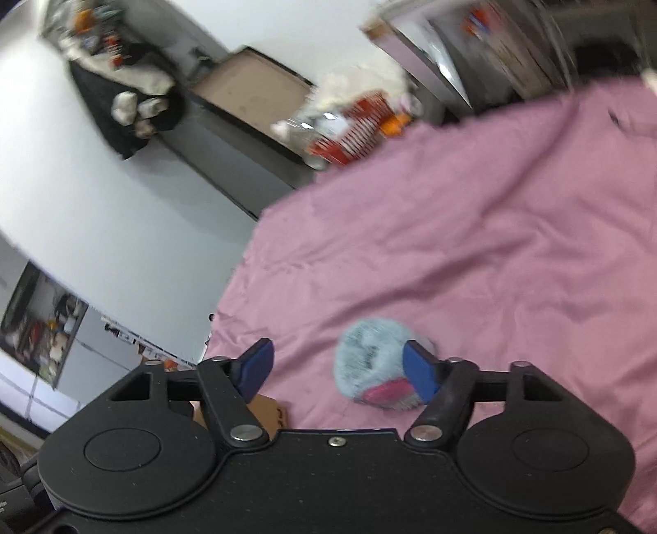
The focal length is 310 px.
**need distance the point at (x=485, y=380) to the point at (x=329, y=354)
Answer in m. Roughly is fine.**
0.28

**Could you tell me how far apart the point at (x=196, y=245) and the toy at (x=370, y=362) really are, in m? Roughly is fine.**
1.43

